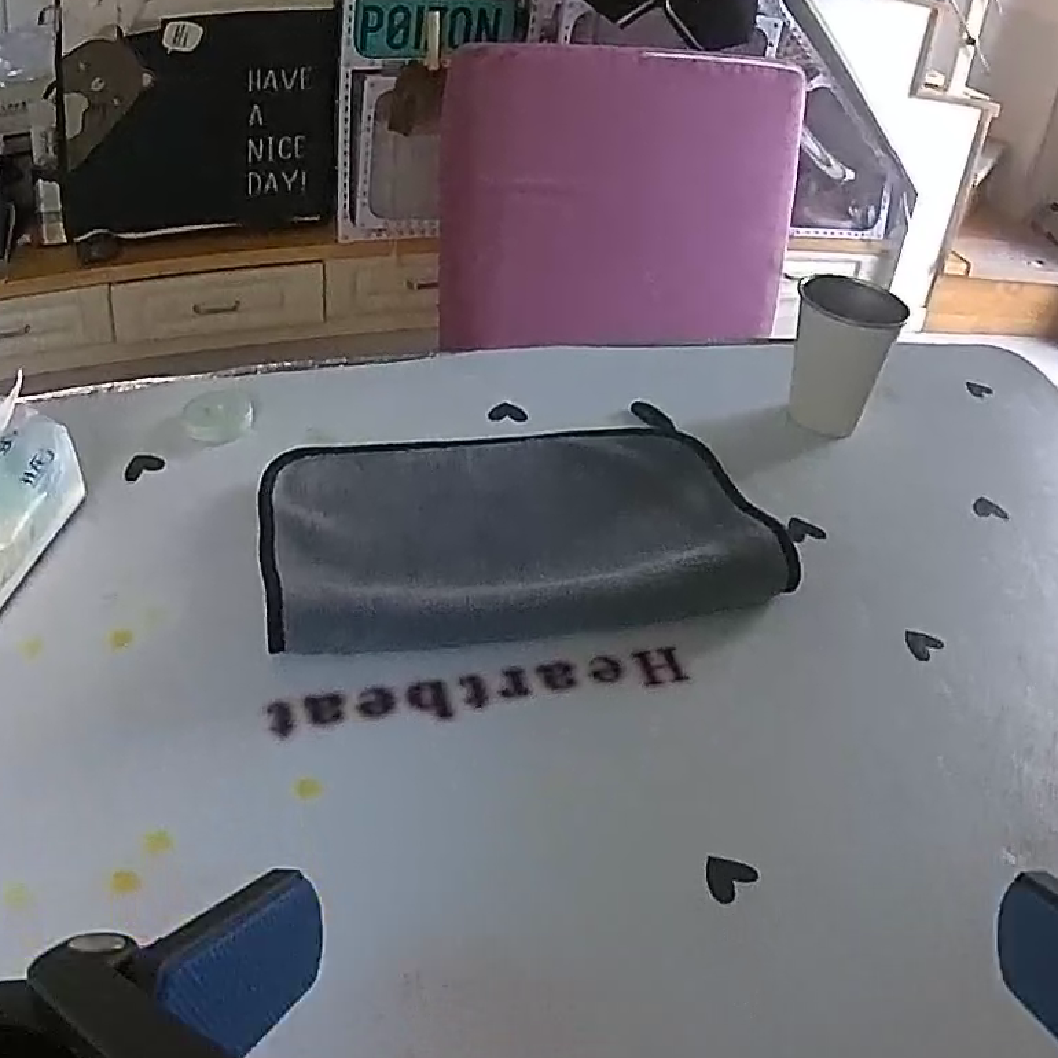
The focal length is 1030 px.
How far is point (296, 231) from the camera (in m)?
2.06
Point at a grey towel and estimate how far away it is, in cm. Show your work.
Location: (482, 540)
Endpoints: (262, 555), (778, 523)
Apparent size = √((778 − 262)² + (555 − 523)²) = 517 px
True size ≈ 29.9 cm
Depth = focal length × true size / apparent size = 1030 × 29.9 / 517 = 59.6 cm
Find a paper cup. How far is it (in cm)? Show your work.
Location: (849, 323)
Endpoints: (797, 337), (877, 374)
Apparent size = √((877 − 797)² + (374 − 337)²) = 88 px
True size ≈ 6.4 cm
Depth = focal length × true size / apparent size = 1030 × 6.4 / 88 = 74.9 cm
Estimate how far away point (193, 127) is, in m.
1.81
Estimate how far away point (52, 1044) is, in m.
0.09
